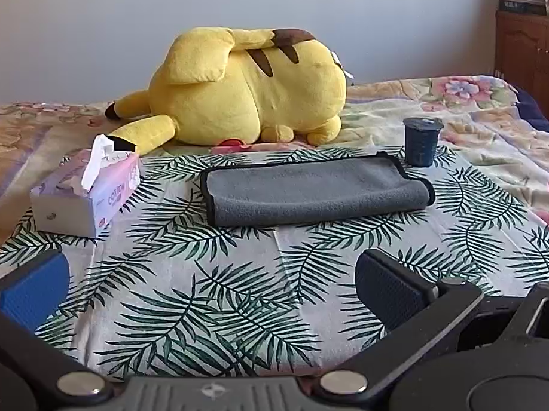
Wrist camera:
### State whether the grey towel at pixel [292, 193] lies to the right or left of the dark blue cup as seen in the image.
left

### In this image, would the grey towel at pixel [292, 193] be right or left of the leaf-print cloth at pixel [173, 293]?
right

### Seen from the camera, does the yellow plush toy appear farther or closer than the tissue box at pixel [63, 212]?
farther

### Which way across the photo must the tissue box at pixel [63, 212] be dragged so that it reaches the yellow plush toy? Answer right or left.
right

### In comparison to the leaf-print cloth at pixel [173, 293], how is the dark blue cup placed relative to the camera: farther or closer?
farther

### Tell me whether the leaf-print cloth at pixel [173, 293] needs to go down or up in the image to reach the grey towel at pixel [292, 193].
up

### Do you think the yellow plush toy is too wide for the gripper fingers if they open to 0.11 metres? (Y/N)
Y.

